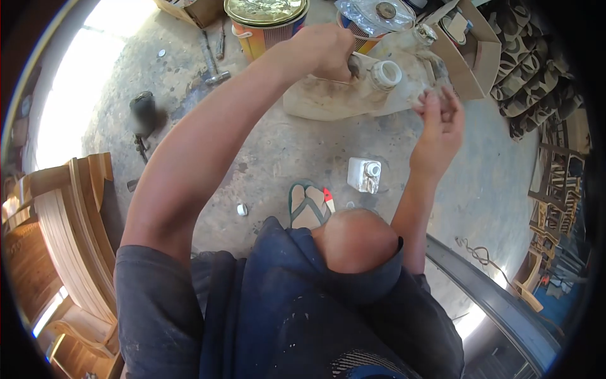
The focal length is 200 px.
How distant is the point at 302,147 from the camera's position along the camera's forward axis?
0.566m

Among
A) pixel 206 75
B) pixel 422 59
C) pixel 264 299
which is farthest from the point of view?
pixel 206 75

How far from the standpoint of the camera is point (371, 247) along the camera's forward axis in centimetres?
18.4

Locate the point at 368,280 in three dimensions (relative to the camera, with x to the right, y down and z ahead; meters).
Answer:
(0.065, 0.080, 0.169)

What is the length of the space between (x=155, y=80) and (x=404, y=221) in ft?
2.674

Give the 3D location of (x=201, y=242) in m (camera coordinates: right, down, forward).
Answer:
(-0.342, 0.151, 0.598)

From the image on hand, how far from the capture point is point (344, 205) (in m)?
0.637

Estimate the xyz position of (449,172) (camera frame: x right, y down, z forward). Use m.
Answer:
(0.639, -0.113, 0.651)

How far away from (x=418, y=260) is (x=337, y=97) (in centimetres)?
32.5

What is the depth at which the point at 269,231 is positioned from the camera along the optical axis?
263mm

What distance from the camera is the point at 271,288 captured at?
19.6cm

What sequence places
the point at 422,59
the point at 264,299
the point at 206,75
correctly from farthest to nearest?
the point at 206,75 > the point at 422,59 > the point at 264,299

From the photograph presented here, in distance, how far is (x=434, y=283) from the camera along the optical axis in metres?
0.826

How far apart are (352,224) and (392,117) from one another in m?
0.531

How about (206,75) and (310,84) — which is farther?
(206,75)

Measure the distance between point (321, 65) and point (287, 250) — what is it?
0.728ft

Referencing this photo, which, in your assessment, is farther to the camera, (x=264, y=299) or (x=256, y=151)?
(x=256, y=151)

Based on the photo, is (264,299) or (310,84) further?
(310,84)

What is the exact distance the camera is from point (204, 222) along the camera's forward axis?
0.579 m

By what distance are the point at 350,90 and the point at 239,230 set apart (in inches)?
20.40

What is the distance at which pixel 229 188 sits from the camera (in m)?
0.569

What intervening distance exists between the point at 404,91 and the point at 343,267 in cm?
35.6

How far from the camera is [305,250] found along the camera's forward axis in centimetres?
23.0
